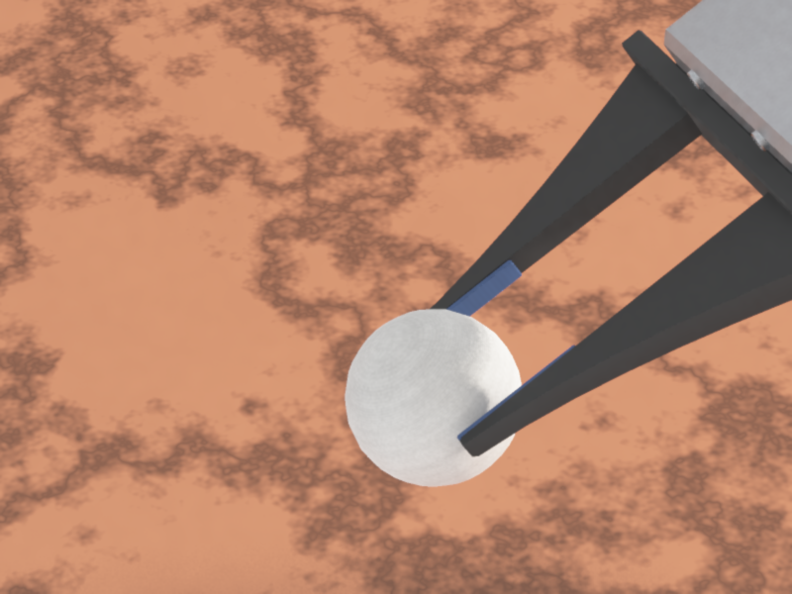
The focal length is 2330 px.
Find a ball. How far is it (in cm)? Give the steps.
Pixel: (428, 395)
Opposite edges: (420, 484), (443, 310)
Apparent span = √((443 − 420)² + (484 − 310)²) = 176 px
True span ≈ 3.9 cm
Depth = focal length × true span ÷ apparent span = 2330 × 3.9 ÷ 176 = 51.6 cm
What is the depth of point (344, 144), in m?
1.081
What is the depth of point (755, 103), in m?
0.500
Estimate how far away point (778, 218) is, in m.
0.491
